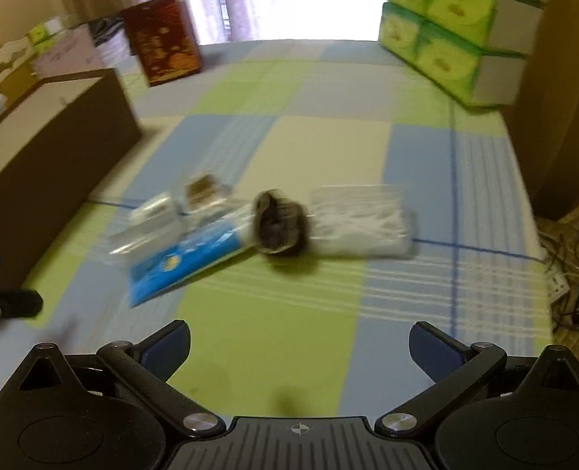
Question: Which is the more faraway one, the point at (262, 129) or the point at (290, 274)?
Answer: I'd go with the point at (262, 129).

Question: For this image, determine the depth of the point at (149, 323).
Answer: 274 millimeters from the camera.

Question: Who's closer to the camera, the point at (461, 113) or the point at (460, 401)?
Answer: That would be the point at (460, 401).

Question: Which one is less deep in the scene, the point at (566, 103) or the point at (433, 391)?
Answer: the point at (433, 391)

